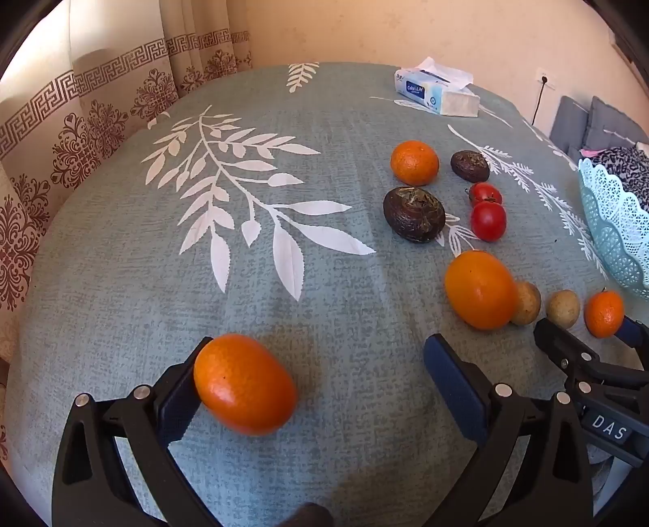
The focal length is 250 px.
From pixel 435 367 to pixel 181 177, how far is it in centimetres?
25.1

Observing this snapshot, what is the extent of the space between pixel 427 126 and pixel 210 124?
11.17 inches

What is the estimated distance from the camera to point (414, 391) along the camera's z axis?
0.097 metres

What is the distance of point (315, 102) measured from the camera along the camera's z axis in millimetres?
300

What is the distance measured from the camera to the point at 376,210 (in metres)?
0.169

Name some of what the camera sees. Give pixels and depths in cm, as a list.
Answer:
- mandarin (244, 382): 7.4 cm

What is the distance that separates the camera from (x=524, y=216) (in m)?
0.169

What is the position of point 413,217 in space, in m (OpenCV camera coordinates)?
(0.055, -0.030, 0.141)

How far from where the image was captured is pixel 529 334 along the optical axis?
10.7 cm

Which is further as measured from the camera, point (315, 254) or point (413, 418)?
point (315, 254)

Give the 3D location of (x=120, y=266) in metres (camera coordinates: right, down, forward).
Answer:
(-0.149, -0.001, 0.142)

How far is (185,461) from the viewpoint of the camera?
7.6 centimetres

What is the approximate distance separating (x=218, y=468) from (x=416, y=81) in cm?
48.1

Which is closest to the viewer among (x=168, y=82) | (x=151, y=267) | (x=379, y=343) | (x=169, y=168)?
(x=379, y=343)

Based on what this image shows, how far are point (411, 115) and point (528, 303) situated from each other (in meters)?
0.287

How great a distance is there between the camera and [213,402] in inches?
2.85

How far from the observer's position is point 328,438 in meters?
0.087

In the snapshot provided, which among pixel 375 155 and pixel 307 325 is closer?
pixel 307 325
